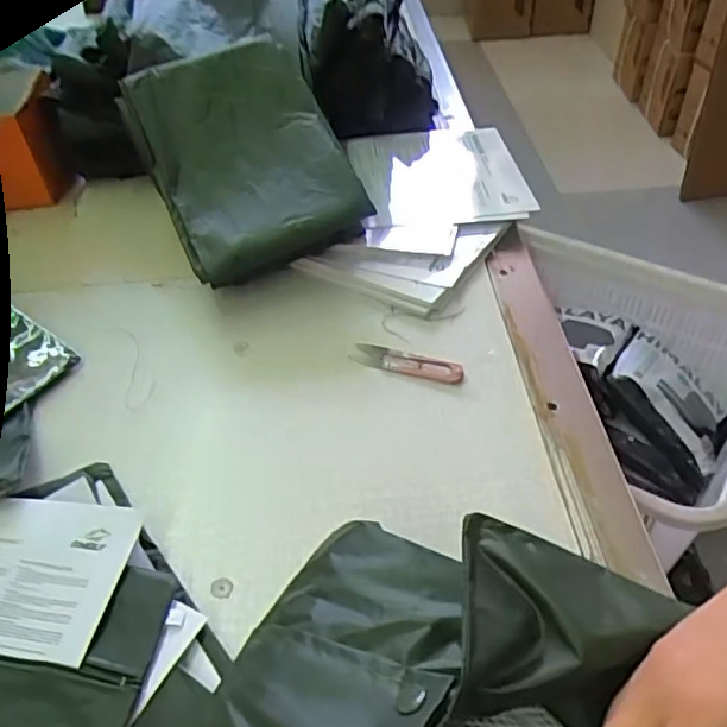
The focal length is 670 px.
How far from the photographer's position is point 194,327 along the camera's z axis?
623 mm

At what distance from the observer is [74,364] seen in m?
0.604

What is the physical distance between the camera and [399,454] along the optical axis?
1.653 ft

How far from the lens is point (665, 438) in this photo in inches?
51.73

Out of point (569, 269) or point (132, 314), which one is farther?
point (569, 269)

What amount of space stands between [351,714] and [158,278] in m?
0.514

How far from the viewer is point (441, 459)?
500 mm

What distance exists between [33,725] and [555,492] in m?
0.354

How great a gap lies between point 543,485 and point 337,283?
0.950 feet

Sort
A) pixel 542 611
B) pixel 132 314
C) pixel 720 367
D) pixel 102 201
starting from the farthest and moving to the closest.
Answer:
pixel 720 367 > pixel 102 201 > pixel 132 314 > pixel 542 611

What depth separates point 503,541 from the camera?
0.306 m

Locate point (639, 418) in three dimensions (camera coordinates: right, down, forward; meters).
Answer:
(0.557, 0.111, 1.347)

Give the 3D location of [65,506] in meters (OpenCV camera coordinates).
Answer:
(-0.209, 0.100, 0.468)

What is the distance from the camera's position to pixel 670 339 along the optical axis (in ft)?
4.791

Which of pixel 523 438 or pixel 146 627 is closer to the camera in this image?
pixel 146 627

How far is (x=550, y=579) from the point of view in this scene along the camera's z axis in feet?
0.961

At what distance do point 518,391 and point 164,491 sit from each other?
295 millimetres

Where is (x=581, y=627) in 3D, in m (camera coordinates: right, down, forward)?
(0.091, 0.110, 0.278)

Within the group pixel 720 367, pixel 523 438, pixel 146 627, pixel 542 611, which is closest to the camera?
pixel 542 611

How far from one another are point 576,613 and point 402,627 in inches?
3.23

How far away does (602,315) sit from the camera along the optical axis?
58.41 inches

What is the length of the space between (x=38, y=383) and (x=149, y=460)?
0.137m

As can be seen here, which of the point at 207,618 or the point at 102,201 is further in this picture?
the point at 102,201
